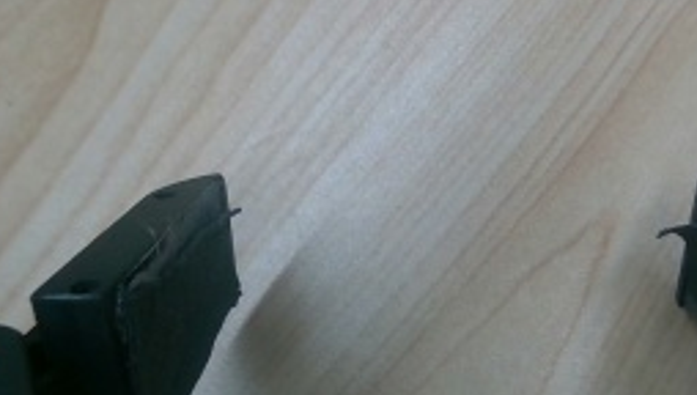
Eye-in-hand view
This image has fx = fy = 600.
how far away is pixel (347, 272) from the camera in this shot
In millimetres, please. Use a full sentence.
The image puts pixel (347, 272) at a depth of 110 millimetres.
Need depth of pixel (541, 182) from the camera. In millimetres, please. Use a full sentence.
As far as I can tell, pixel (541, 182) is 111 millimetres from the camera.
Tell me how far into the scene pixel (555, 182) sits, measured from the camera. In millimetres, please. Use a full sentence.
From the viewpoint of this photo, pixel (555, 182) is 110 millimetres away.
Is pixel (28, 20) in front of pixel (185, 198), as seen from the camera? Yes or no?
No.
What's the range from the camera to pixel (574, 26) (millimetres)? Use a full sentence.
The estimated depth of pixel (574, 26) from the camera is 124 millimetres.
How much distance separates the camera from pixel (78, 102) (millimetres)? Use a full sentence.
The distance from the camera to pixel (78, 102) is 137 millimetres.
